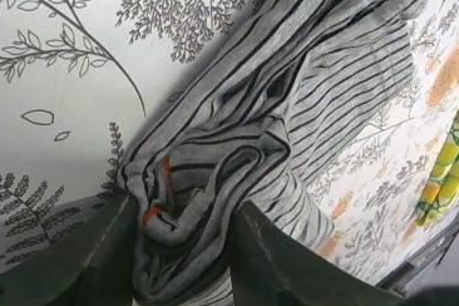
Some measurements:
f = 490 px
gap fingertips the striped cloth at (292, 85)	4.8 centimeters.
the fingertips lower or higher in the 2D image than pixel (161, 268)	Higher.
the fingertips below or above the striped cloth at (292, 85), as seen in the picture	Below.
